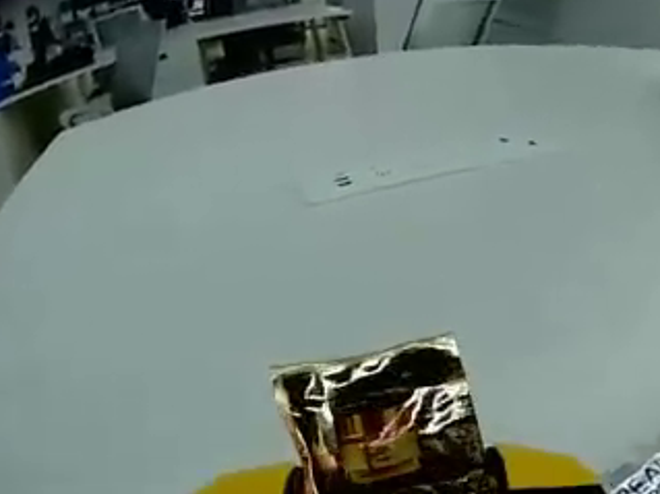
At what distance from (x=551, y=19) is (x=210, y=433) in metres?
3.279

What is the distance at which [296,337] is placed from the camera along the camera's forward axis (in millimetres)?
268

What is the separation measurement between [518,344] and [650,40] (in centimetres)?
267.3

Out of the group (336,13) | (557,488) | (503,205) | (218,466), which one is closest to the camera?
(557,488)

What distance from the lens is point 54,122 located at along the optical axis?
7.005ft

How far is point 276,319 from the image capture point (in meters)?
0.284

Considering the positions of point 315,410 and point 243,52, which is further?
point 243,52

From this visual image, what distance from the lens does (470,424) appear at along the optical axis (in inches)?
4.47

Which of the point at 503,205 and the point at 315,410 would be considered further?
the point at 503,205

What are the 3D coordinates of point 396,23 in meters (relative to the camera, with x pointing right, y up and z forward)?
(0.380, 1.405, 2.464)

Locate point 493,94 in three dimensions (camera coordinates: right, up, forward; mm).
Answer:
(256, 248, 633)

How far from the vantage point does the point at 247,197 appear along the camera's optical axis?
0.428 meters

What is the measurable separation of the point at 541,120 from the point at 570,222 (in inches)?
10.18

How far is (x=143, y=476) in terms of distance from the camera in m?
0.196

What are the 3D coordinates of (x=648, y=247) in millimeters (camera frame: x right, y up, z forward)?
(259, 1, 288)

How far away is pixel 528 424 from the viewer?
0.633 ft

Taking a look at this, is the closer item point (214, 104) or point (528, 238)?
point (528, 238)

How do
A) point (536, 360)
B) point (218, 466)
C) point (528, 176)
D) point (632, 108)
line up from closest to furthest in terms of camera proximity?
point (218, 466) → point (536, 360) → point (528, 176) → point (632, 108)

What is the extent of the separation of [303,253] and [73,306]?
20.4 cm

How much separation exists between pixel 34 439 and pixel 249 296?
18.8cm

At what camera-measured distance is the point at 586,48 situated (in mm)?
992

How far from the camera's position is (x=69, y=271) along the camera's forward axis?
1.196ft

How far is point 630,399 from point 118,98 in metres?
2.075
